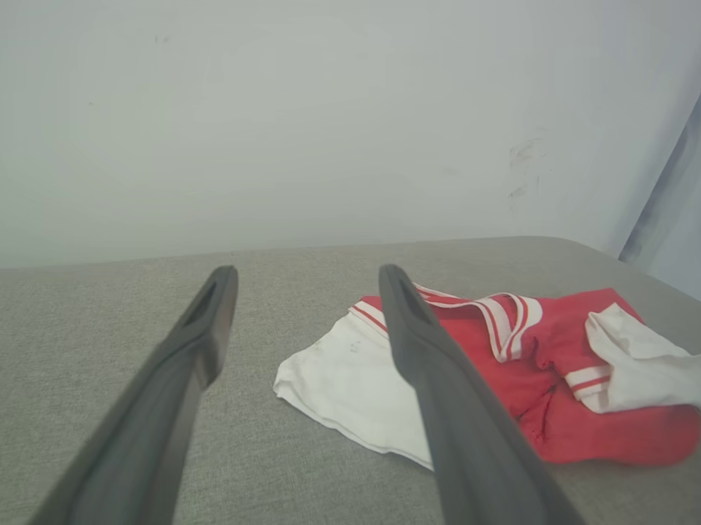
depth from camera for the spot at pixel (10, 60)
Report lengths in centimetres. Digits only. 40.4
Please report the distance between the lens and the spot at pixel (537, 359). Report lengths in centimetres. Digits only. 27.2
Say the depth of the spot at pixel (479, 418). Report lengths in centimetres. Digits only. 6.7
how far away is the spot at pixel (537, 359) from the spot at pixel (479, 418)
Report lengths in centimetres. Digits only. 23.7
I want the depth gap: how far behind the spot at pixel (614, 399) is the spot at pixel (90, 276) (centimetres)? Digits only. 12.2
